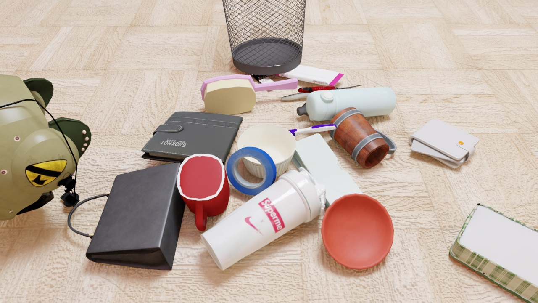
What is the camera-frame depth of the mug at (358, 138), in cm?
80.4
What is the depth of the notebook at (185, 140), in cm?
80.3
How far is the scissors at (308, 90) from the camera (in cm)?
91.7
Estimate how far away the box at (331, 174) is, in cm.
74.3
